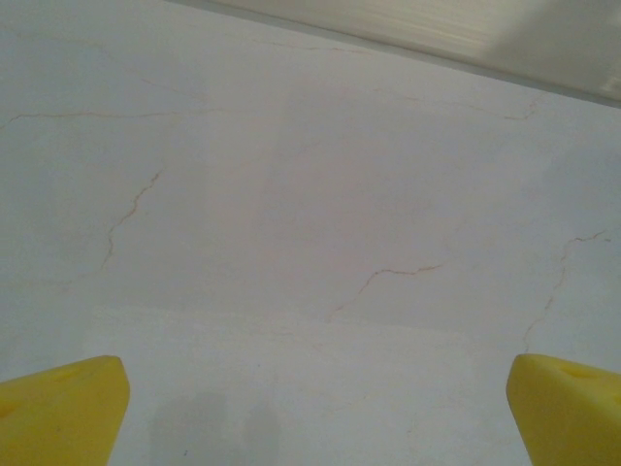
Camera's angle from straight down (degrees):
29°
